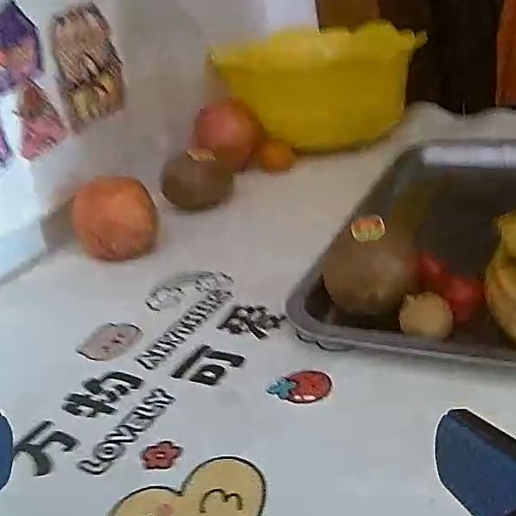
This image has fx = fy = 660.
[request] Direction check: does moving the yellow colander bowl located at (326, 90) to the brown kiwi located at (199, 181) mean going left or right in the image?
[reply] left
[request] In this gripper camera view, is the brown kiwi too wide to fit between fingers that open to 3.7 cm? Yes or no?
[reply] yes
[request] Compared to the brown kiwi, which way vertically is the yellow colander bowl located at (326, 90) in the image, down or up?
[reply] up
